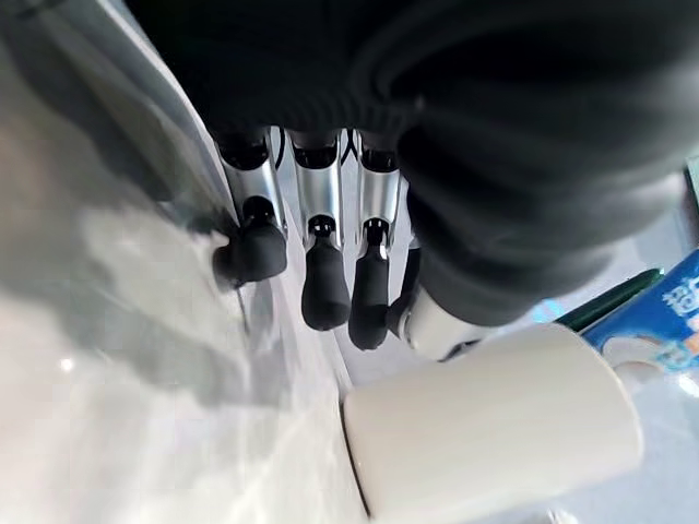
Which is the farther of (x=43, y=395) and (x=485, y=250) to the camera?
(x=485, y=250)

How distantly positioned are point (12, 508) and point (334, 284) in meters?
0.116

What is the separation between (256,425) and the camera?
0.364 feet

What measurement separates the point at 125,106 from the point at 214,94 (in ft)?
0.114

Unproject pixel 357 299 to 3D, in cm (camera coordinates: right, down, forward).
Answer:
(0.0, 0.8, 15.1)

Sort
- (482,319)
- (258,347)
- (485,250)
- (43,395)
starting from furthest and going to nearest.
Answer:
1. (258,347)
2. (482,319)
3. (485,250)
4. (43,395)

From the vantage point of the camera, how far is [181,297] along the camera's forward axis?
92 mm

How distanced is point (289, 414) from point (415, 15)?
0.457 feet

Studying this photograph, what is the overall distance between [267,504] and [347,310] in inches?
2.91

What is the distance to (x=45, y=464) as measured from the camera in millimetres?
41

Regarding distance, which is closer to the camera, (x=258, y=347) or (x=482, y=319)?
(x=482, y=319)

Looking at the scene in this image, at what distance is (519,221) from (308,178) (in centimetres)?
9.6

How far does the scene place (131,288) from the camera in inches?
2.88

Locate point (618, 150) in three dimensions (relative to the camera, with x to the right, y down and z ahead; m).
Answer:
(0.034, -0.017, 0.044)

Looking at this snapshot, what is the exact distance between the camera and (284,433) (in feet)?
0.433

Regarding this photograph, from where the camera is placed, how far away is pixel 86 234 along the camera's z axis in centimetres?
6.5

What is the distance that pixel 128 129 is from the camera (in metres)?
0.088

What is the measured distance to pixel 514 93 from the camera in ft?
0.144

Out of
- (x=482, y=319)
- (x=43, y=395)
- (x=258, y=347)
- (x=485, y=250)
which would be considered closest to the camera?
(x=43, y=395)

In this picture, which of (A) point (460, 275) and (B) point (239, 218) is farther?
(B) point (239, 218)

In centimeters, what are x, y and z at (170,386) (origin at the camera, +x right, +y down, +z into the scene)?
(-4.0, 2.3, 7.5)

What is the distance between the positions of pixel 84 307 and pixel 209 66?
5.0cm

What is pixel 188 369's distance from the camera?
8.4cm
